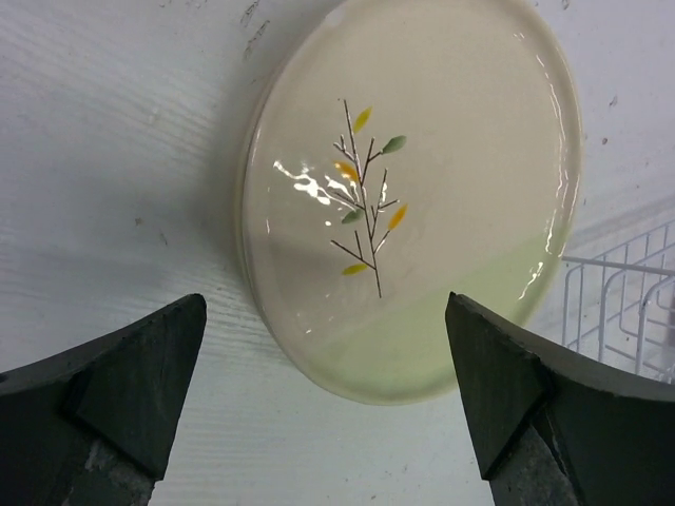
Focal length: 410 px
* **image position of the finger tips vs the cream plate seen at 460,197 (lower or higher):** lower
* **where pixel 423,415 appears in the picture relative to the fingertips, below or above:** below
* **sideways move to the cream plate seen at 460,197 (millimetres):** right 68
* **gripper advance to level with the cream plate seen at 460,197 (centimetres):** 8
